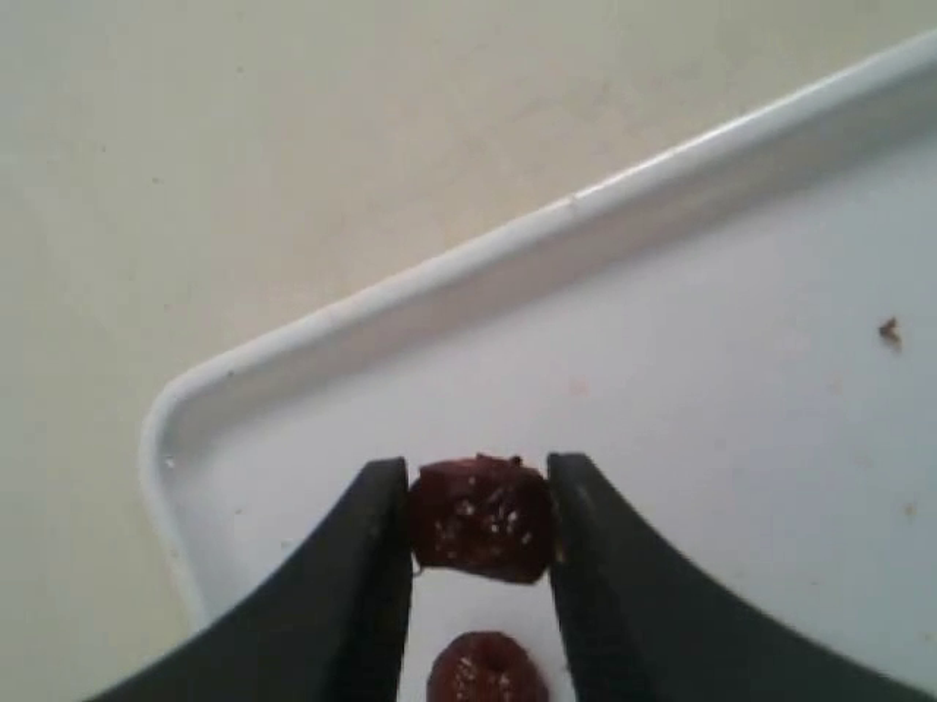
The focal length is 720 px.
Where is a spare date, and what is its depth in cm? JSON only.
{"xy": [488, 670], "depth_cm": 17.1}
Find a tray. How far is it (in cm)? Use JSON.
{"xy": [441, 287], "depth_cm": 18.4}
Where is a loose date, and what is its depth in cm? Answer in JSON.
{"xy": [479, 522], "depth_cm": 11.2}
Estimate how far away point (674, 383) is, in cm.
17.0
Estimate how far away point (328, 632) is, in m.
0.07
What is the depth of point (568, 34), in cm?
17.4
